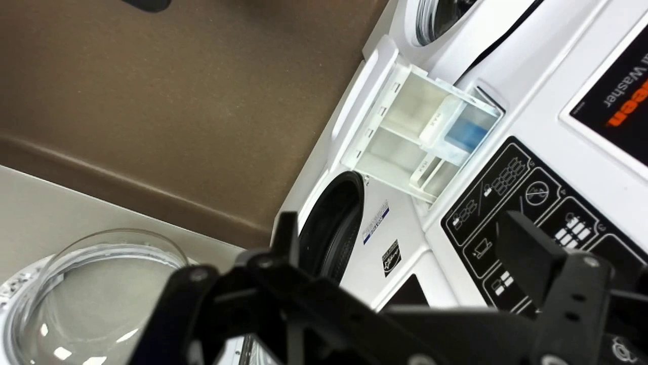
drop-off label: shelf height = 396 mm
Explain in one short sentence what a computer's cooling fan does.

It moves air through the computer to carry heat away from its parts.

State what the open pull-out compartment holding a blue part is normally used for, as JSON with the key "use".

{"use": "holding laundry detergent and other washing additives"}

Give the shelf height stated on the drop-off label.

396 mm

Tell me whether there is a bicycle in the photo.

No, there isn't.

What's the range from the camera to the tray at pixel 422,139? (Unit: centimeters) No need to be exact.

around 40 cm

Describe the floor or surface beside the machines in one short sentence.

It is a plain brown floor with a raised edge along one side.

